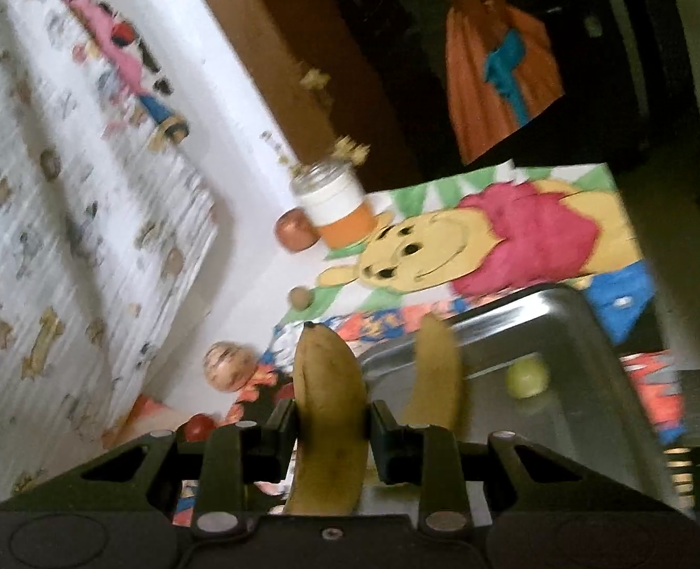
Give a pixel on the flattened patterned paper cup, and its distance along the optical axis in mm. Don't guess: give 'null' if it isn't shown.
null
Point to a banana. Don't guess: give 'null' if it isn't shown.
(328, 415)
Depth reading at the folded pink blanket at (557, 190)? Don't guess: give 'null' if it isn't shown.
null
